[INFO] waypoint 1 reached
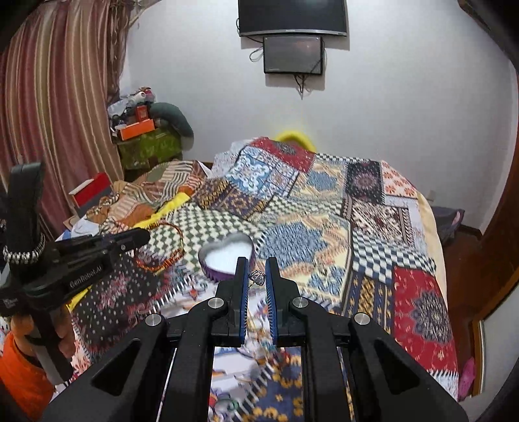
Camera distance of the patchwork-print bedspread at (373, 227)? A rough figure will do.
~0.4 m
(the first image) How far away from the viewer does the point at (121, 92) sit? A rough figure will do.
~1.5 m
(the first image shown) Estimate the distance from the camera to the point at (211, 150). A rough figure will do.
~1.7 m
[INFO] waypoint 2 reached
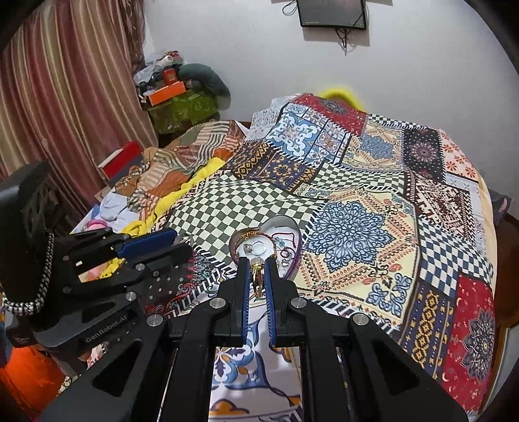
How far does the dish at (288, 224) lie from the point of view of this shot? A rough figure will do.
~0.3 m
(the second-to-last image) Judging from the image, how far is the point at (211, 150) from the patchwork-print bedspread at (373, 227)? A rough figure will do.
~1.6 m
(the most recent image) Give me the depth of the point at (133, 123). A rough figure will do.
~1.4 m
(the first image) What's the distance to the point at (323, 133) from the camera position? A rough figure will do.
~1.3 m
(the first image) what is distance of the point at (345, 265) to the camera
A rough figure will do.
~0.3 m
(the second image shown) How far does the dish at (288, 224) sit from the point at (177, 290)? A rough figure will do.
~0.2 m
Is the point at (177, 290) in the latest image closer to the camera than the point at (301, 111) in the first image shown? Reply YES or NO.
YES
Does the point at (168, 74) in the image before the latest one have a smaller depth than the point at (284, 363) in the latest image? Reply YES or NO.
NO
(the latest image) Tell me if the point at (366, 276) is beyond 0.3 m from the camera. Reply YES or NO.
NO
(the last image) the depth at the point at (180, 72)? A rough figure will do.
~1.1 m
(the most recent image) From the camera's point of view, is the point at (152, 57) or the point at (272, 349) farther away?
The point at (152, 57)
